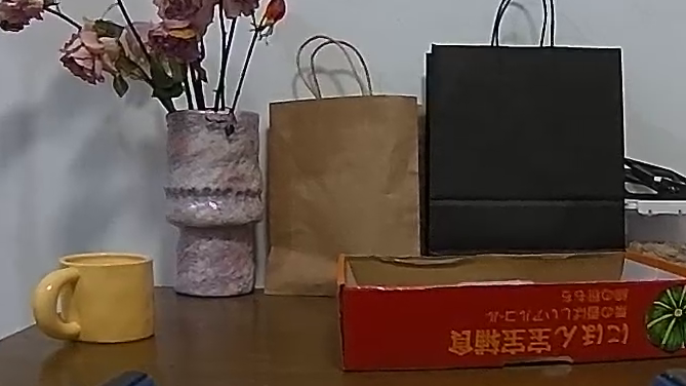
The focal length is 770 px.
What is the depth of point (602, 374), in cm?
58.0
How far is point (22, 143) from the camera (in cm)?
106.3
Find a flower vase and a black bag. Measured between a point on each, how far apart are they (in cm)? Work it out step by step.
Flower vase: at (213, 149), depth ≈ 94.1 cm
Black bag: at (526, 126), depth ≈ 95.6 cm
Offset in the image plane ≈ 39.4 cm
Depth offset = 95.6 − 94.1 = 1.5 cm
Distance = √(offset in the image plane² + depth offset²) = √(39.4² + 1.5²) = 39.4 cm
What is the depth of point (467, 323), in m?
0.607
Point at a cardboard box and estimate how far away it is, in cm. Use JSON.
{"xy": [475, 311], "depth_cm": 60.6}
